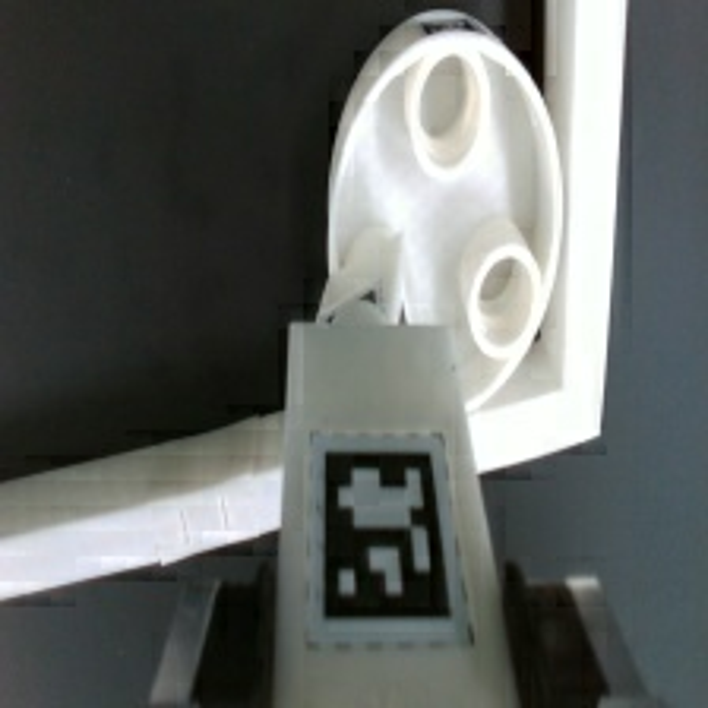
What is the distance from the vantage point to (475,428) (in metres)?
0.245

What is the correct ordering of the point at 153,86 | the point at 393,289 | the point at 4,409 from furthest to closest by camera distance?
the point at 4,409, the point at 153,86, the point at 393,289

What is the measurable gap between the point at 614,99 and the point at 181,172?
18.8 cm

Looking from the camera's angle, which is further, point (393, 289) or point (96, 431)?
point (96, 431)

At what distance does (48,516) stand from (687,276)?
1.083 ft

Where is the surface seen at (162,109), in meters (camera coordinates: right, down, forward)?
(-0.087, -0.060, 0.223)

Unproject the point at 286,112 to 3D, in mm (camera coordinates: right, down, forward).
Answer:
(-33, -60, 227)

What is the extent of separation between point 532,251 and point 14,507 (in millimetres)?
263

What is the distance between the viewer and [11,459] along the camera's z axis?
0.263 meters

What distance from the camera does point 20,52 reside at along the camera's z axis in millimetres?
214

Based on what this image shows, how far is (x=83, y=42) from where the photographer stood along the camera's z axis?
214 millimetres

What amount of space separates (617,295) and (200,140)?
0.699ft

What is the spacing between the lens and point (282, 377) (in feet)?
0.857

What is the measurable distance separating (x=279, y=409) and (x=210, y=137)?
85mm

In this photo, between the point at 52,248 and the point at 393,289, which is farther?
the point at 52,248

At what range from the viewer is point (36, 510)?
0.247 metres

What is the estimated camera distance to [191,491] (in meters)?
0.242

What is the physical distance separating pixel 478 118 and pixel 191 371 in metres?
0.157

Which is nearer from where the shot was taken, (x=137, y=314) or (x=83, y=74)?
(x=83, y=74)

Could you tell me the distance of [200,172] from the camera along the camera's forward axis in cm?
23.1

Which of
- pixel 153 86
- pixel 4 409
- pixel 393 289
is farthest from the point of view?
pixel 4 409

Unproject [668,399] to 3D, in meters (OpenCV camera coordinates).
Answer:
(0.173, 0.016, 0.281)

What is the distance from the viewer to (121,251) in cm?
23.9
